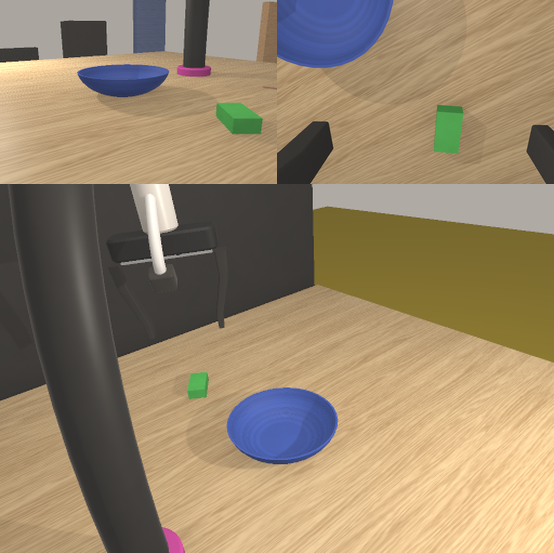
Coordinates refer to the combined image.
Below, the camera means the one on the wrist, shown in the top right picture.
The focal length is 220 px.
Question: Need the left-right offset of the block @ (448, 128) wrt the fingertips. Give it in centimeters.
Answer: right by 2.2 cm

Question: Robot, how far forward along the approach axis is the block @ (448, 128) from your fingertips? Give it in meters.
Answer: 0.154 m

